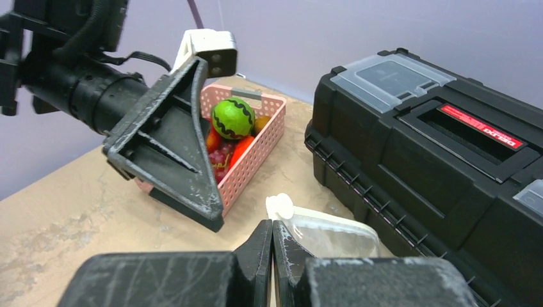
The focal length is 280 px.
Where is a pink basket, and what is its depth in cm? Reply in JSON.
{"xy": [216, 93], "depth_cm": 65.9}
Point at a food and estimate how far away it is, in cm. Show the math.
Location: (232, 113)
Opposite edges: (218, 103), (248, 134)
Apparent size = √((248 − 218)² + (134 − 103)²) = 43 px
Actual size ≈ 8.3 cm
Depth = focal length × actual size / apparent size = 280 × 8.3 / 43 = 54.0 cm
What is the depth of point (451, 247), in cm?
28.7
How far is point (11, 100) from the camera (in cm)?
20.5
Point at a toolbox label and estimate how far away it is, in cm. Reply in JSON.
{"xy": [447, 109], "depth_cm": 33.2}
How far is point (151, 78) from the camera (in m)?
0.713
